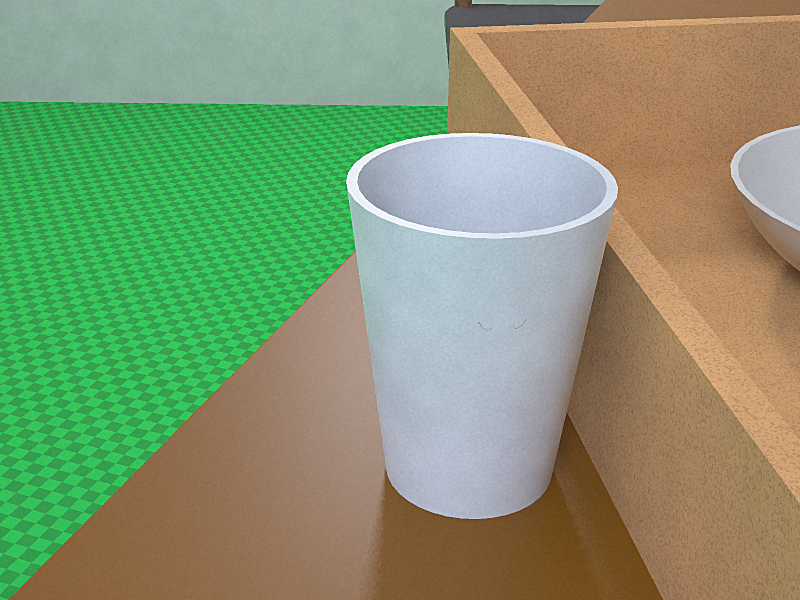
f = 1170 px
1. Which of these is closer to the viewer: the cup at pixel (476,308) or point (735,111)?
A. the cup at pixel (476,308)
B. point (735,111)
A. the cup at pixel (476,308)
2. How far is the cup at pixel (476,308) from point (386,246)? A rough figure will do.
0.03 m
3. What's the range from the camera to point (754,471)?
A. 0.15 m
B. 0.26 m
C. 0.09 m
B. 0.26 m
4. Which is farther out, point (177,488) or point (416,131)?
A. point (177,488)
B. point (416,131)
B. point (416,131)
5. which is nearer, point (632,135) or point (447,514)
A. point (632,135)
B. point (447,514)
B. point (447,514)
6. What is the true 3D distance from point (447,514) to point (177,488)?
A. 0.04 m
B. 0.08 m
B. 0.08 m
